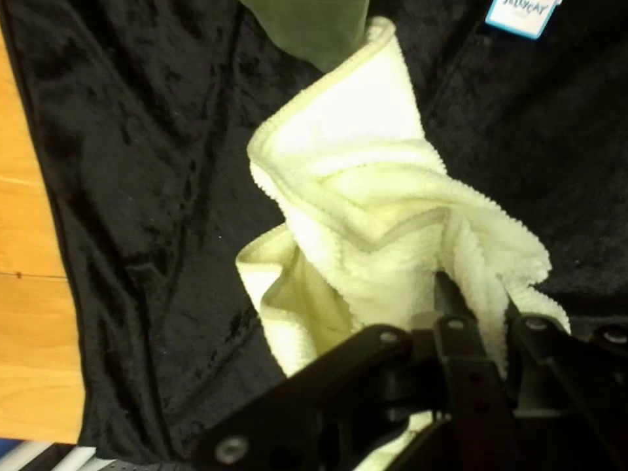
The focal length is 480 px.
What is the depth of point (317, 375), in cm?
10.4
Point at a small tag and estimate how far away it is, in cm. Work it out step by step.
Location: (523, 21)
Opposite edges: (485, 19), (548, 19)
Apparent span = 548 - 485 = 63 px
Actual span ≈ 3.4 cm
Depth = focal length * actual span / apparent span = 480 * 3.4 / 63 = 25.9 cm
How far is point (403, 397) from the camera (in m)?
0.121
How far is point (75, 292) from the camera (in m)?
0.338
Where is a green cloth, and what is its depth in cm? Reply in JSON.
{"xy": [314, 28], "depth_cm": 26.5}
